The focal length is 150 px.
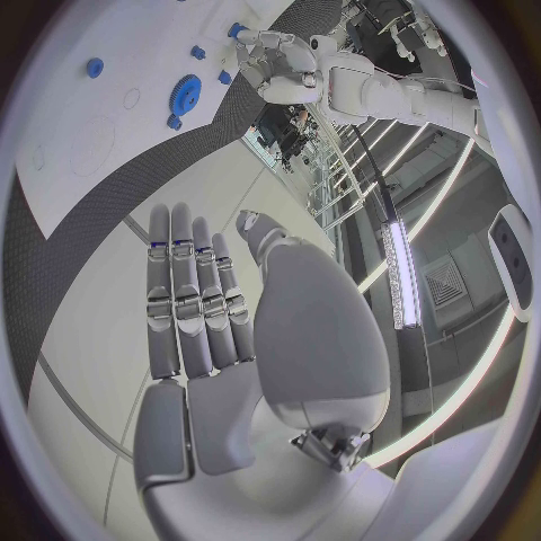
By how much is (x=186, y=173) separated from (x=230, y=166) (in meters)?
0.391

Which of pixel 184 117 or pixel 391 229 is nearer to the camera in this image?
pixel 184 117

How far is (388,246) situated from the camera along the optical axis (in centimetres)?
53.3

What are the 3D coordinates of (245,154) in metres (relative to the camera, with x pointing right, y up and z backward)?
(-0.187, 0.852, -1.251)

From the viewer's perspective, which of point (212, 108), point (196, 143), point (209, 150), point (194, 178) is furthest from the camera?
point (194, 178)

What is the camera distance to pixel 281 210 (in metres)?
1.330

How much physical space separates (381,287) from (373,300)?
22.0 cm

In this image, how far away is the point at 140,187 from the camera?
0.758ft

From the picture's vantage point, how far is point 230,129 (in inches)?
17.76

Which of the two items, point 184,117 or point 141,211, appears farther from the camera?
point 141,211

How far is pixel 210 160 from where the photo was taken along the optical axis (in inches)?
45.67

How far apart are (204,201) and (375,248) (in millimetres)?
2739

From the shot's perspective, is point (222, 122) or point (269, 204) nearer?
point (222, 122)

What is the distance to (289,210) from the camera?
1339 mm

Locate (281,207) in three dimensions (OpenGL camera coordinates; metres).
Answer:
(0.143, 0.449, -1.328)

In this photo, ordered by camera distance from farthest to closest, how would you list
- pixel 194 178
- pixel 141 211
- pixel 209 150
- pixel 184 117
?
1. pixel 194 178
2. pixel 141 211
3. pixel 209 150
4. pixel 184 117

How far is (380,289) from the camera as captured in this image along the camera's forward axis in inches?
84.71

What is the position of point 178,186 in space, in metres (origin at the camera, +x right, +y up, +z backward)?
(-0.704, 0.544, -1.050)

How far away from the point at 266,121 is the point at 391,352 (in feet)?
9.962

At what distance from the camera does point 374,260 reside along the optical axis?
7.405 ft

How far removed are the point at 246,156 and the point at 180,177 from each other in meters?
0.603

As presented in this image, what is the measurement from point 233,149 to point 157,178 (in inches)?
47.01

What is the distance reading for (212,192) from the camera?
1.187 m
